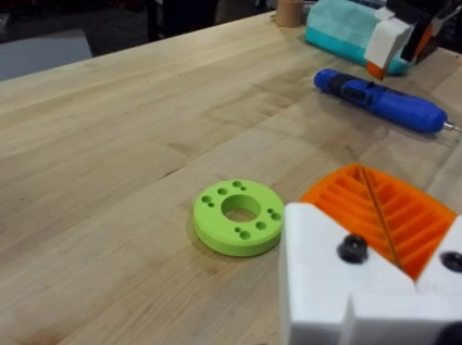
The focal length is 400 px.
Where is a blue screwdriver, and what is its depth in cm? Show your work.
Position in the image: (383, 101)
Opposite edges: (314, 77), (445, 124)
Size in the image = sqrt((445 - 314)^2 + (124 - 77)^2) = 139 px
Real size ≈ 19.6 cm
Distance = focal length * real size / size in the image = 400 * 19.6 / 139 = 56.4 cm
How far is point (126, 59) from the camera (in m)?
0.618
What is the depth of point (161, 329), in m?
0.285
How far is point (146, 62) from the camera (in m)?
0.616
